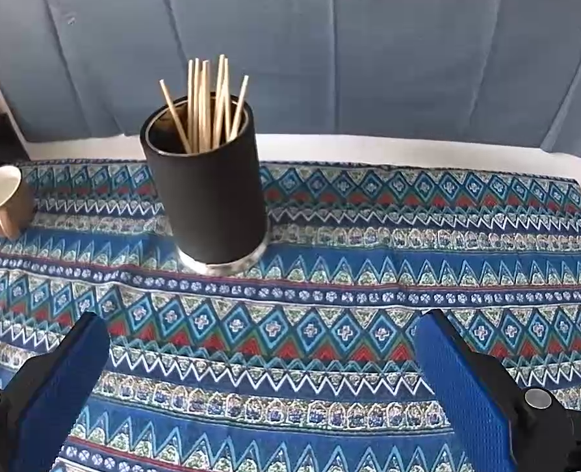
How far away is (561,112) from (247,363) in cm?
53.8

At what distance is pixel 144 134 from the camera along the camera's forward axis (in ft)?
1.143

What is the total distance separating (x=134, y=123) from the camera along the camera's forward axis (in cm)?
58.3

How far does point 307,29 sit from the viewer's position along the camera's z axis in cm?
44.3

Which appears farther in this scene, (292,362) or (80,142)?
(80,142)

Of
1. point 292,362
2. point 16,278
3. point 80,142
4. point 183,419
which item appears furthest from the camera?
point 80,142

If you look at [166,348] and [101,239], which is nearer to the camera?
[166,348]

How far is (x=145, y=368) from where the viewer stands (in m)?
0.369

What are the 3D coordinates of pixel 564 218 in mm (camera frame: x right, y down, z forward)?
(382, -17, 462)

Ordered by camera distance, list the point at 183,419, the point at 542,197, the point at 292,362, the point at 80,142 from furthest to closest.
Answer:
1. the point at 80,142
2. the point at 542,197
3. the point at 292,362
4. the point at 183,419

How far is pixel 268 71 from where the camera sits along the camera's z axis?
0.497 meters

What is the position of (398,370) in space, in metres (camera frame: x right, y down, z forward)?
(0.105, 0.131, 0.364)

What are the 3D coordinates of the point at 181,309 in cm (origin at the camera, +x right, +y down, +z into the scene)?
(-11.5, 7.9, 41.4)

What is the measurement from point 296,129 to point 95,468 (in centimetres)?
50.1

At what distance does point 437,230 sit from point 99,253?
41.7 cm

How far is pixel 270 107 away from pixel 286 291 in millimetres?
268

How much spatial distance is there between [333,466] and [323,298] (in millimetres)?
175

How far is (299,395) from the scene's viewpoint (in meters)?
0.352

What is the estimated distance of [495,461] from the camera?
0.068 m

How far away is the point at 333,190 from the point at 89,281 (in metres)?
0.328

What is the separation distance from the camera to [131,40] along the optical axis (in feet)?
1.537

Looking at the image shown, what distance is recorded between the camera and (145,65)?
49.9 centimetres

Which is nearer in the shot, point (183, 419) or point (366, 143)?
point (183, 419)
